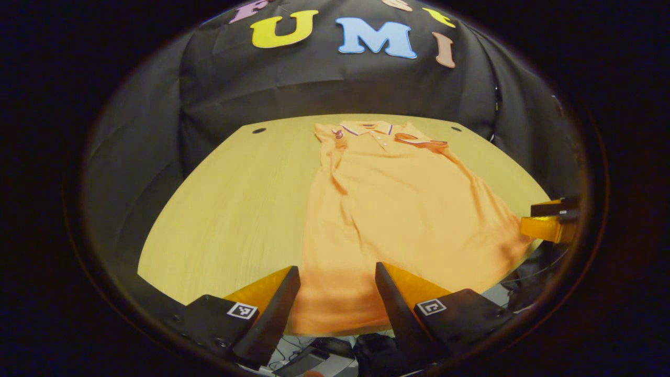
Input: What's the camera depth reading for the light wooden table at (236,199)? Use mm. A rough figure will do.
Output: 268mm.
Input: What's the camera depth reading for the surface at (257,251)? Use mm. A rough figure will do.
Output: 187mm.
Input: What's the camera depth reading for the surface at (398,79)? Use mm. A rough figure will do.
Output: 557mm.
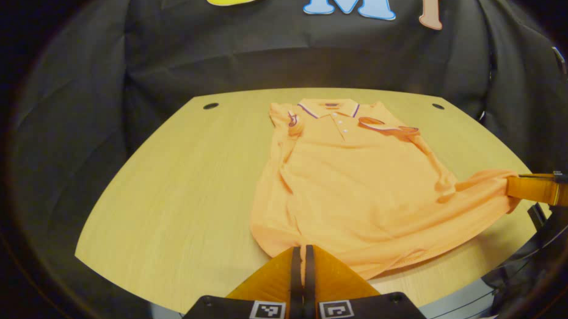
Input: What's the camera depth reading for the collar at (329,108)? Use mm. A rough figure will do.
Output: 531mm.
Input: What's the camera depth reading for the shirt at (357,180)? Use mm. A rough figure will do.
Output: 298mm.
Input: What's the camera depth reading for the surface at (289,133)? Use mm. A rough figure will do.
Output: 424mm.
